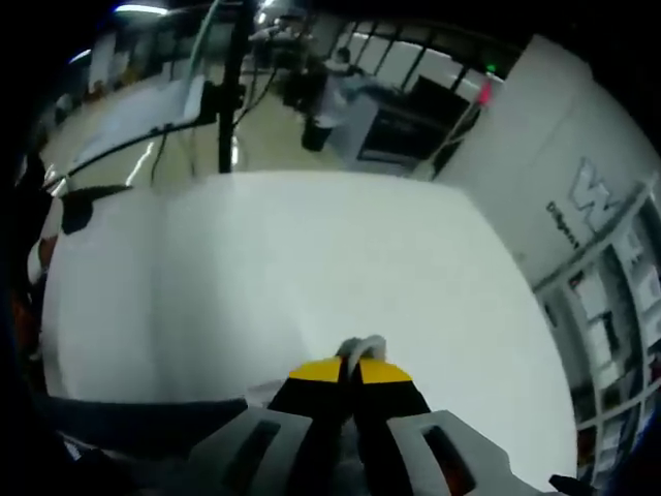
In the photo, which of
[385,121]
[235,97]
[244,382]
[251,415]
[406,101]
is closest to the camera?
[251,415]

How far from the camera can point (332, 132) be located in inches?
78.48

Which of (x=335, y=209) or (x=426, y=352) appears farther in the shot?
(x=335, y=209)

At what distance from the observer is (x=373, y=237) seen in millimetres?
376

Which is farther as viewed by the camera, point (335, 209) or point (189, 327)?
point (335, 209)

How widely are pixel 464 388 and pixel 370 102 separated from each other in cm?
197.8

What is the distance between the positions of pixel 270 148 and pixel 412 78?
10.145 ft

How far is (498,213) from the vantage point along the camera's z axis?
6.036 feet

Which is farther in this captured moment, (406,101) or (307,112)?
(307,112)

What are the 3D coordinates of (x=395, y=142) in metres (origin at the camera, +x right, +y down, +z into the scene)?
(0.492, -1.116, 1.875)

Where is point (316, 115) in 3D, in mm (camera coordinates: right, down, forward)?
(-311, -1592, 2069)

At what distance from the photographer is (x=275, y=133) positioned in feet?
6.53

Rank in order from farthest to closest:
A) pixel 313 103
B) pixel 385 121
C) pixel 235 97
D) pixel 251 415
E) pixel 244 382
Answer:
pixel 313 103, pixel 385 121, pixel 235 97, pixel 244 382, pixel 251 415

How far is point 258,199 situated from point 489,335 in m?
0.49

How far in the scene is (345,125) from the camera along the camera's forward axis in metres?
1.83

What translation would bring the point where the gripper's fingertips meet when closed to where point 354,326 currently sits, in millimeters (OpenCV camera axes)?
(2, 32, 141)

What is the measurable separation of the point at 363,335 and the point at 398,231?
0.22 meters

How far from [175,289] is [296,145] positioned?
2.13 meters

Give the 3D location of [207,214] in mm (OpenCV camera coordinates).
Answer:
(-210, -65, 283)

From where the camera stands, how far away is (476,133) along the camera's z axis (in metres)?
1.74

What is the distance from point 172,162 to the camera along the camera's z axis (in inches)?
52.86

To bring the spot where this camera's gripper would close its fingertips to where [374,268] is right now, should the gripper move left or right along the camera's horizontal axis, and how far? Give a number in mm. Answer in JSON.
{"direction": "right", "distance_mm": 35}

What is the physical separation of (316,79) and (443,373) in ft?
9.95

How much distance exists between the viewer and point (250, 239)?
0.29 meters

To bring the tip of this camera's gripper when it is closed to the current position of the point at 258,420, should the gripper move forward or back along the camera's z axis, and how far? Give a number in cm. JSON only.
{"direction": "back", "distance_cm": 7.5}

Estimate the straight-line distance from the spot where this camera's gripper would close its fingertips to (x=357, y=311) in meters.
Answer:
0.16

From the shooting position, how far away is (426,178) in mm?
2347
